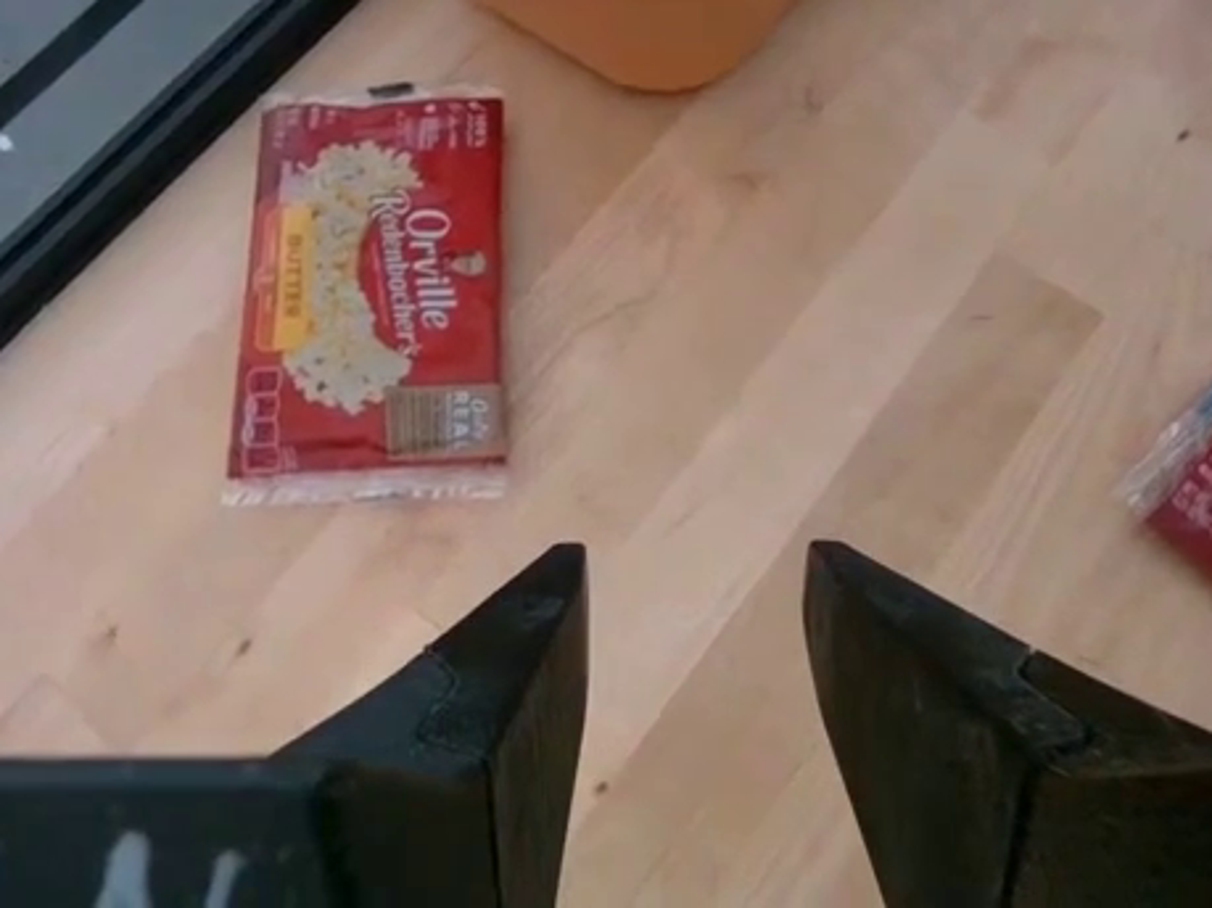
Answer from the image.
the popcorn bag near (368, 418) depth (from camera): 319mm
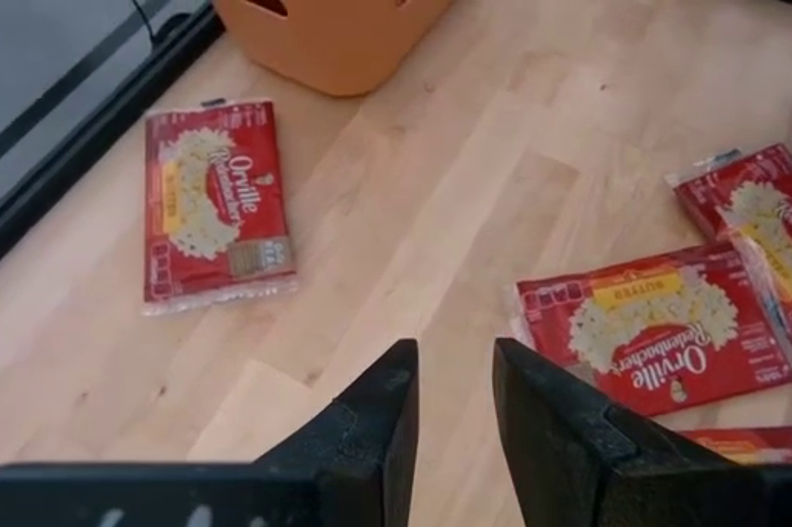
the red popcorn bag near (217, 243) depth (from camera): 353mm
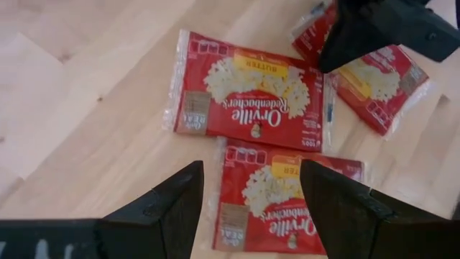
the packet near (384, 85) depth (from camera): 291mm
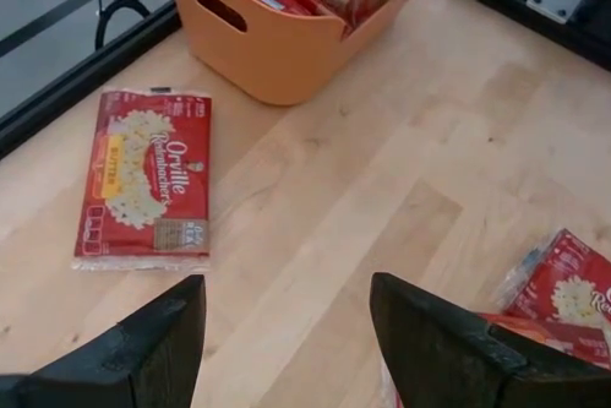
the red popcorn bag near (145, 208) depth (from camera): 322mm
